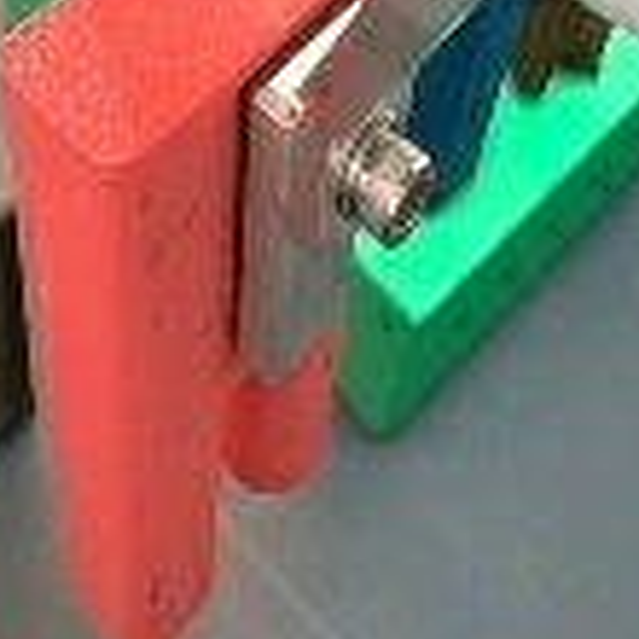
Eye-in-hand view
With the surface at (x=241, y=37) set to zero depth, the surface at (x=473, y=55) sits at 16.3 cm.
Of the surface at (x=554, y=124) and the surface at (x=374, y=293), the one sitting further away is the surface at (x=554, y=124).
Looking through the camera, the surface at (x=572, y=194) is about 35.9 cm away.
The distance from the camera to the surface at (x=624, y=601) is 31.4 cm.
The distance between the lens and the surface at (x=438, y=508) is 31.9 cm.
